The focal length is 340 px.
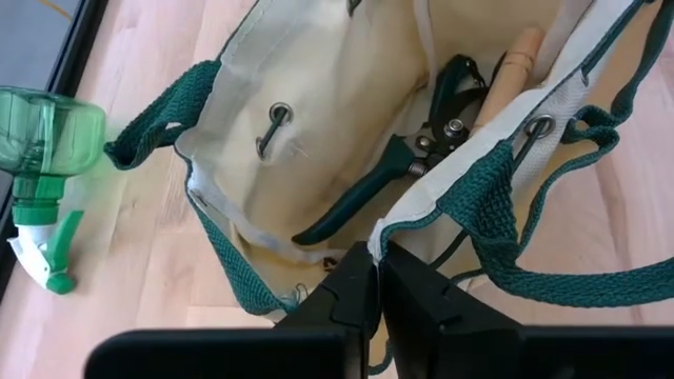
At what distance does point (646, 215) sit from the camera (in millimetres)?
192

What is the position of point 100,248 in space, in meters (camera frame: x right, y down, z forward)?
(-0.212, 0.050, 0.300)

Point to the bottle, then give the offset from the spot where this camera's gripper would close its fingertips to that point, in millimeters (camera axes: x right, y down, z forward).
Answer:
(43, 167), offset (-265, -41, 181)

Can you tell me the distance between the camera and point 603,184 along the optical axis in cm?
20.3

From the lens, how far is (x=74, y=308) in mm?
286

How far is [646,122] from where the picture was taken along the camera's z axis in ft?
0.69

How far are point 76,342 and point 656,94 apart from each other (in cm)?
45.6

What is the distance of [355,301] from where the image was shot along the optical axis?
67 millimetres

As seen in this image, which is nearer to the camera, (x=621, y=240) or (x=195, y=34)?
(x=621, y=240)

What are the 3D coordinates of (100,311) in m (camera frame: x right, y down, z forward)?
(-0.197, 0.097, 0.277)

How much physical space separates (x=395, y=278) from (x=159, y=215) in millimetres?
271

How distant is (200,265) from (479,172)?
0.23m

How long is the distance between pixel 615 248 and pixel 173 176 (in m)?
0.33

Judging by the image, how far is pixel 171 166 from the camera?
30.9 cm

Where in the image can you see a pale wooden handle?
(506, 85)

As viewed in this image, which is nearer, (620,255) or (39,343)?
(620,255)

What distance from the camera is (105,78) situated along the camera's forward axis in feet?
1.25

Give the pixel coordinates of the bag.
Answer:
(315,125)

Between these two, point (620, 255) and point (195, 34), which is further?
point (195, 34)

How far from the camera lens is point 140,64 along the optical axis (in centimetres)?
37.2
